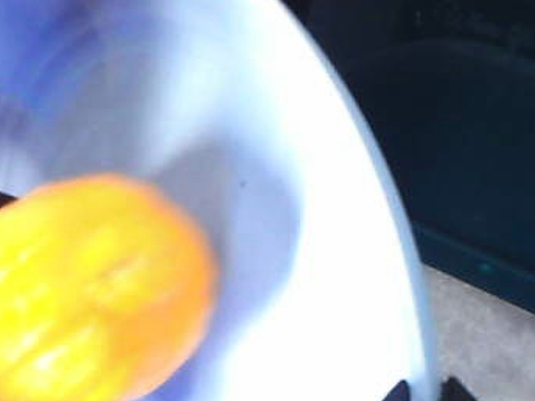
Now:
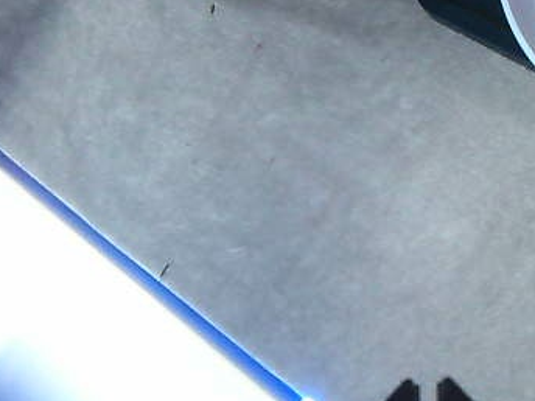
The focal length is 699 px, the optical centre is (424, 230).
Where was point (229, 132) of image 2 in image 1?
hidden
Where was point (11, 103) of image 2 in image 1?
out of view
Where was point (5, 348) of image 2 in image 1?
out of view
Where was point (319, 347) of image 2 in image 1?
out of view
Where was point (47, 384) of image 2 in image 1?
out of view
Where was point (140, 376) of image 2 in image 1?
out of view
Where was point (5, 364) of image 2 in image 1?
out of view
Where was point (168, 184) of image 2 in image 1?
out of view
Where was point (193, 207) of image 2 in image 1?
out of view
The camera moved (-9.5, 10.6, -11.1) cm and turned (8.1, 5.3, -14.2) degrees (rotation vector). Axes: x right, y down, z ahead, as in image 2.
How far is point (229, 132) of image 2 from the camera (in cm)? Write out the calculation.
In image 1: hidden, so can't triangulate
Depth by eye ~ 39.9 cm
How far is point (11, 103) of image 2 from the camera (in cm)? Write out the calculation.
In image 1: out of view, so can't triangulate
Depth by eye ~ 46.9 cm
